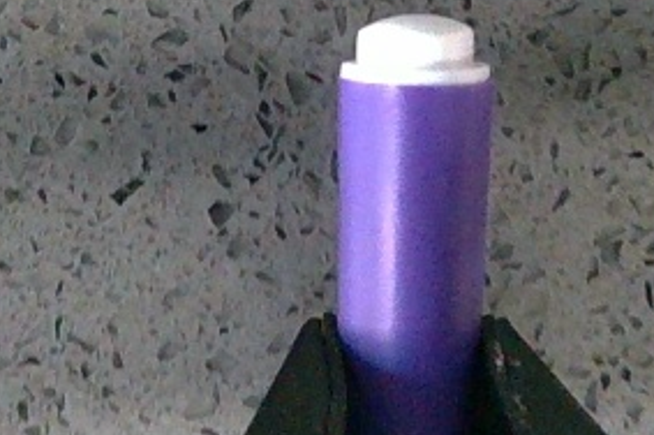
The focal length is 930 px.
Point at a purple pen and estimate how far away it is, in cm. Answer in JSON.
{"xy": [414, 89], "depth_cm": 8.7}
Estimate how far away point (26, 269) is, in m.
0.11
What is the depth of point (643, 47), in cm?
10.9
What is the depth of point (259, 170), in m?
0.11
